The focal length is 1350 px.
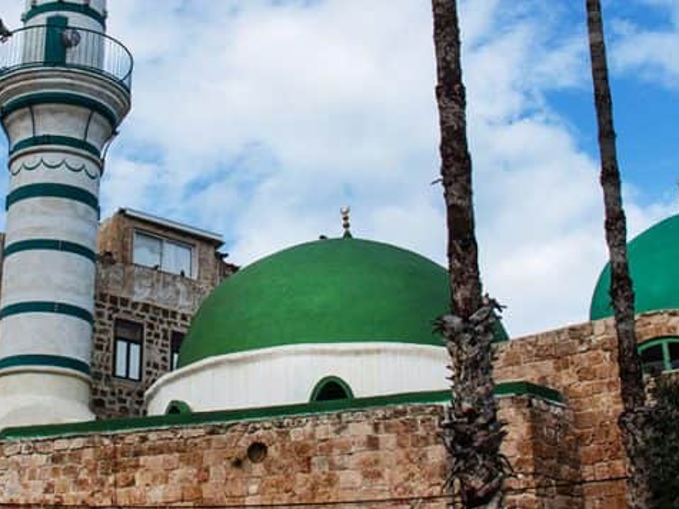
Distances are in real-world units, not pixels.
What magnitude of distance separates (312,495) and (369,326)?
162 inches

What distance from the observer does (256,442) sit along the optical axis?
14485 millimetres

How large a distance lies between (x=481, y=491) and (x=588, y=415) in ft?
16.7

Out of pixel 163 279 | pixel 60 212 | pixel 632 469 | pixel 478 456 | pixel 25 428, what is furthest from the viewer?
pixel 163 279

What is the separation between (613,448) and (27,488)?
6.47 meters

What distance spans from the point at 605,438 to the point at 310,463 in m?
3.03

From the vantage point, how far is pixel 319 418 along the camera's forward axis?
14.4 meters

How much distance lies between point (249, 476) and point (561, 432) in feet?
10.7

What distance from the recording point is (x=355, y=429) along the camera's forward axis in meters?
14.2

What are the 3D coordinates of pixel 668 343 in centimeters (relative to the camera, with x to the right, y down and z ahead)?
(357, 97, 1530)

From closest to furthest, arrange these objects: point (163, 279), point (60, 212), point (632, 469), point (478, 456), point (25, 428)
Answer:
1. point (478, 456)
2. point (632, 469)
3. point (25, 428)
4. point (60, 212)
5. point (163, 279)

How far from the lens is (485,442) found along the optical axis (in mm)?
9820

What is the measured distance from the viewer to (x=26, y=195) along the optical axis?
68.1ft

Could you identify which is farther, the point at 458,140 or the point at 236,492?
the point at 236,492

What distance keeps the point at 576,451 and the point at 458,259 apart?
16.4 feet

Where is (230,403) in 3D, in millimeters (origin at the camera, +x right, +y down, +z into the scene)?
(-1445, 1981, 17981)

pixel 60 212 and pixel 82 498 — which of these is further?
pixel 60 212

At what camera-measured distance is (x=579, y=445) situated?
14422 millimetres

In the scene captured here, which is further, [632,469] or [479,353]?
[632,469]

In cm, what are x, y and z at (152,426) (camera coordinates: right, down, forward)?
(-208, 192, 1499)

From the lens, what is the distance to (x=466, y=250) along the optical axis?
397 inches

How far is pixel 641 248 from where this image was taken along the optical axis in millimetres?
18111

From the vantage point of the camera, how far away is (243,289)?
1924 centimetres
